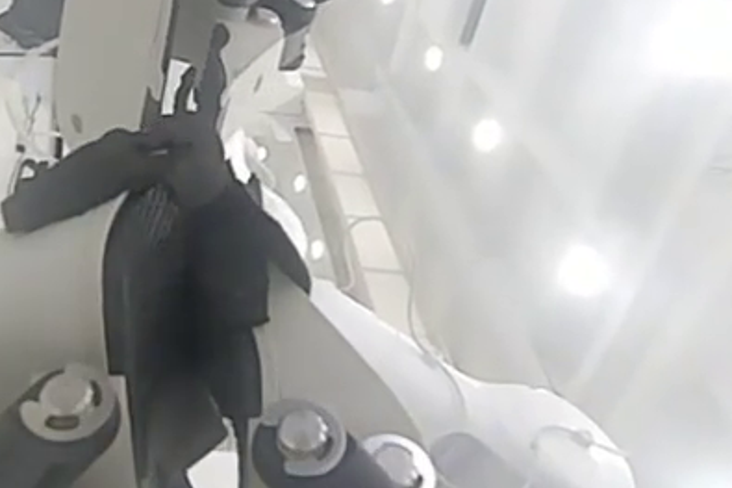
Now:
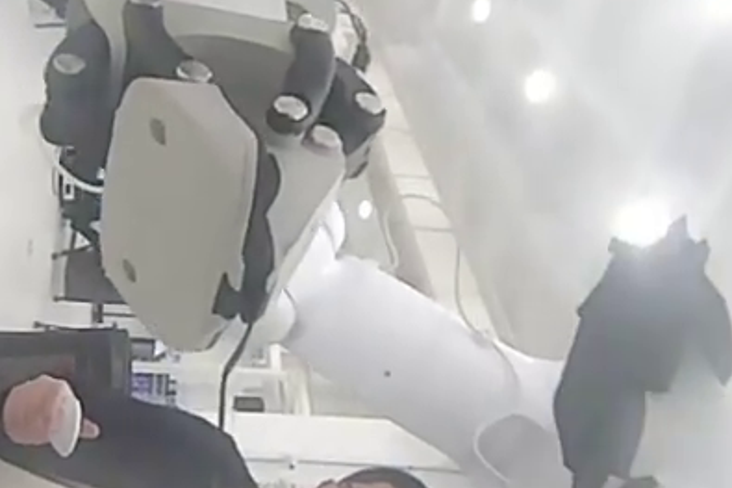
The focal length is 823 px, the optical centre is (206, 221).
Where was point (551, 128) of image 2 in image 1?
[498, 176]
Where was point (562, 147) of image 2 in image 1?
[508, 194]
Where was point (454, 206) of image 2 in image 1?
[405, 247]
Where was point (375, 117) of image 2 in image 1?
moved
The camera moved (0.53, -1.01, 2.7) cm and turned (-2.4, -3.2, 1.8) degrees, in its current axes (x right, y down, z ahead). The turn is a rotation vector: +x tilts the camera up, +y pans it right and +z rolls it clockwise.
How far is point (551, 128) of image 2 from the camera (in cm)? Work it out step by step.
In image 1: (498, 176)
Lens distortion: small
Without the rotation = (498, 176) rotated by (2.4, 3.2, -1.8) degrees = (550, 130)
Shift in y = 130 − 128 = 2 px, too small to triangulate
Depth ≈ 583.4 cm
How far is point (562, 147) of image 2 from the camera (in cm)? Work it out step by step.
In image 1: (508, 194)
Lens distortion: small
Without the rotation = (508, 194) rotated by (2.4, 3.2, -1.8) degrees = (561, 148)
Shift in x = 561 − 562 = -1 px, too small to triangulate
Depth ≈ 571.2 cm
